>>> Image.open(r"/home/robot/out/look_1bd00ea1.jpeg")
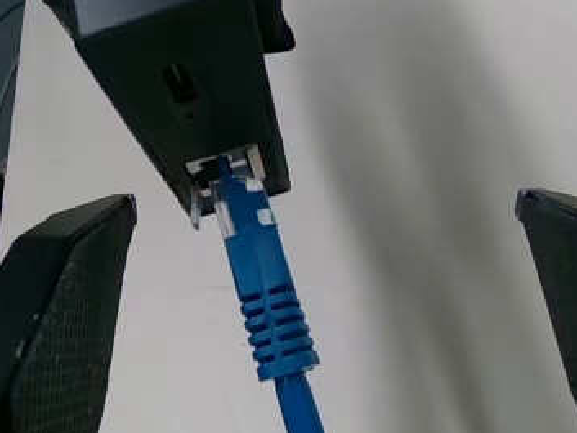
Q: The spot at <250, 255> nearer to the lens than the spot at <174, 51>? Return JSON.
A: {"estimate": false}
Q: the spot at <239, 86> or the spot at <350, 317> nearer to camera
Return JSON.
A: {"estimate": "spot at <239, 86>"}
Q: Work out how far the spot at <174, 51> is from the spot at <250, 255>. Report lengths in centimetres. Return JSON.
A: {"estimate_cm": 3.9}
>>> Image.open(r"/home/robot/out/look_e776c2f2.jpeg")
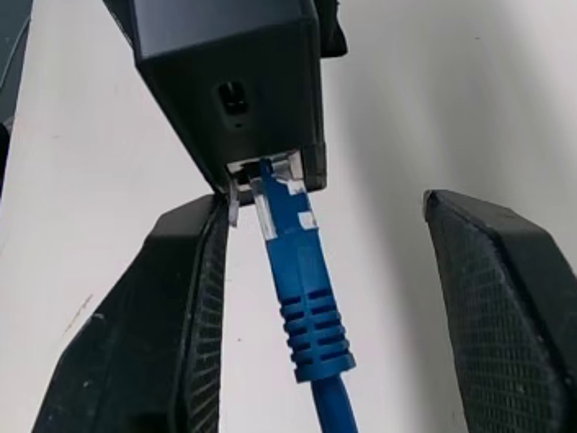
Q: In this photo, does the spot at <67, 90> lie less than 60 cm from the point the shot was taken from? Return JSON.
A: {"estimate": true}
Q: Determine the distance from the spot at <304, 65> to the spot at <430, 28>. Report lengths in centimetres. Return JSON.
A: {"estimate_cm": 15.8}
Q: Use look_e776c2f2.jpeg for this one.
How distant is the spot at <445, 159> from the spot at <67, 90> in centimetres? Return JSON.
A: {"estimate_cm": 15.2}
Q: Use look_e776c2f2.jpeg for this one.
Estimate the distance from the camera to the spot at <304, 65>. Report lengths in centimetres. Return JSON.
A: {"estimate_cm": 7.5}
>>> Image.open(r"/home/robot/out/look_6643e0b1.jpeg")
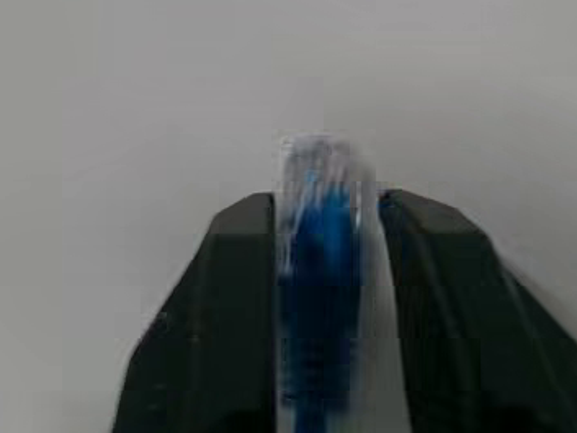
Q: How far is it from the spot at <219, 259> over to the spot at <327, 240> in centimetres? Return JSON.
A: {"estimate_cm": 2.5}
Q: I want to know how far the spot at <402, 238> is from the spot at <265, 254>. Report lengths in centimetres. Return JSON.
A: {"estimate_cm": 2.0}
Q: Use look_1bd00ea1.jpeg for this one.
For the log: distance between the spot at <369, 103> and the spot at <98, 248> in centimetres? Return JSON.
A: {"estimate_cm": 14.6}
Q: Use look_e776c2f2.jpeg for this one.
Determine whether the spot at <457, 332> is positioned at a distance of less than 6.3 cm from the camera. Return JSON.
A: {"estimate": false}
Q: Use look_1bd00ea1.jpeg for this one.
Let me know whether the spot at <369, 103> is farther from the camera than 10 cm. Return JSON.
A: {"estimate": true}
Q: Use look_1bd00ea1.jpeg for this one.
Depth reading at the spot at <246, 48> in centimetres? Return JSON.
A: {"estimate_cm": 7.8}
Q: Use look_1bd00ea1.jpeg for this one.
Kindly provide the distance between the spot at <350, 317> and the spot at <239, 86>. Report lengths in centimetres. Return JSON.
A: {"estimate_cm": 11.9}
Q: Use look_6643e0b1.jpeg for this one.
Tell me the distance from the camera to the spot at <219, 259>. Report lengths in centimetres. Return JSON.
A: {"estimate_cm": 7.5}
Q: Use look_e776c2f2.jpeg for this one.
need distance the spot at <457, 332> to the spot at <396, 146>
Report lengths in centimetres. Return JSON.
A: {"estimate_cm": 12.2}
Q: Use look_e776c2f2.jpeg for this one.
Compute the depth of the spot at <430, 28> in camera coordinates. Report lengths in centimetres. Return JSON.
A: {"estimate_cm": 21.8}
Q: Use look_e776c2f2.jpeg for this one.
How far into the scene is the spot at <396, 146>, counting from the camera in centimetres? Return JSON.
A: {"estimate_cm": 20.6}
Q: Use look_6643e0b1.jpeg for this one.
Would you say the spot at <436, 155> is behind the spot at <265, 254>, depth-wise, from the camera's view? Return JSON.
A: {"estimate": true}
